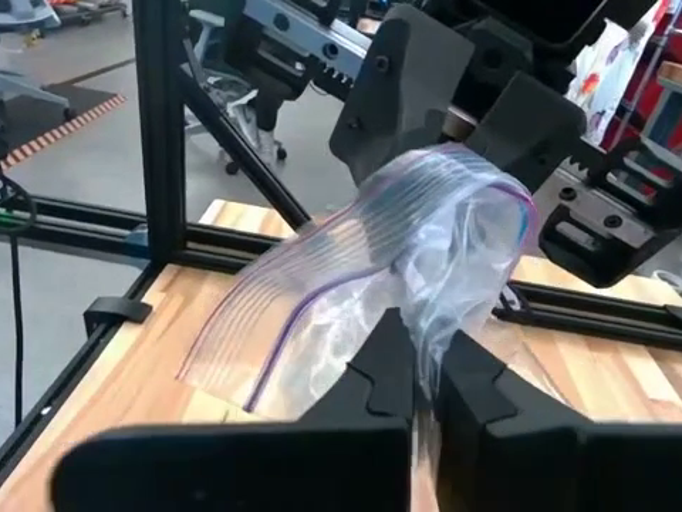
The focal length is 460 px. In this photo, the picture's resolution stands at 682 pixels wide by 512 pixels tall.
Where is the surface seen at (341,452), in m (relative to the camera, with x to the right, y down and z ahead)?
(0.000, 0.015, 0.035)

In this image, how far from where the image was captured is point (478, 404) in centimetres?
6.4

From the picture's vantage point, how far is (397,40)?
0.14 meters

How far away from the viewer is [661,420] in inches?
19.57

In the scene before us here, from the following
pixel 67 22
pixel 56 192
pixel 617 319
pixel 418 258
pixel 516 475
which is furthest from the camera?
pixel 67 22

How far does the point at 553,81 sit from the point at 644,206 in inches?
2.26

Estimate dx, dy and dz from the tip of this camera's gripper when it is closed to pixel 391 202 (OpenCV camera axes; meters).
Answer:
(-0.005, -0.031, 0.003)

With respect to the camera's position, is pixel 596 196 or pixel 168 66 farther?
pixel 168 66

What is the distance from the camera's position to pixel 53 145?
7.801 feet

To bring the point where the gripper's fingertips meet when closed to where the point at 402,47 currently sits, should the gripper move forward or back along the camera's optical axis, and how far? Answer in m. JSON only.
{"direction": "forward", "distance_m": 0.029}

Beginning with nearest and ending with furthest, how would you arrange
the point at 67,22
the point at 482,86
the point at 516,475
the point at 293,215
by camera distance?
the point at 516,475 → the point at 482,86 → the point at 293,215 → the point at 67,22

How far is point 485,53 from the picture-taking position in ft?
0.48

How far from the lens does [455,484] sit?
0.234ft

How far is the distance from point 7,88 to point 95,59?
1.01 metres

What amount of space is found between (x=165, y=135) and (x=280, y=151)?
2.35 m

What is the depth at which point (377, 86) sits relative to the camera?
0.15 meters

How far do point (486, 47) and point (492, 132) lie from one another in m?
0.04

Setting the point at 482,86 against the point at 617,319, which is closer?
the point at 482,86

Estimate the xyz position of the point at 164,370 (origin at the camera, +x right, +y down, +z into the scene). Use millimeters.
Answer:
(-164, 106, 439)

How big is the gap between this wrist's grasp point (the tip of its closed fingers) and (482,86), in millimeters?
91

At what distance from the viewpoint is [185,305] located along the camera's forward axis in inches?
20.48

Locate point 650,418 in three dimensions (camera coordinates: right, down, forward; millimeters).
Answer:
(350, 184, 496)

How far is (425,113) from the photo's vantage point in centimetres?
13.1

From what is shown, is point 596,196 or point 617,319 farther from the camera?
point 617,319

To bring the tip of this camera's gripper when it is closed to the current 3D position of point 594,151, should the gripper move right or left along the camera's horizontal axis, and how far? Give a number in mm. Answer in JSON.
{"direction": "right", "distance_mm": 72}

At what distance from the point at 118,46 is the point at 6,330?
134.65 inches

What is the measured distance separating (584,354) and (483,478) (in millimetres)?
569
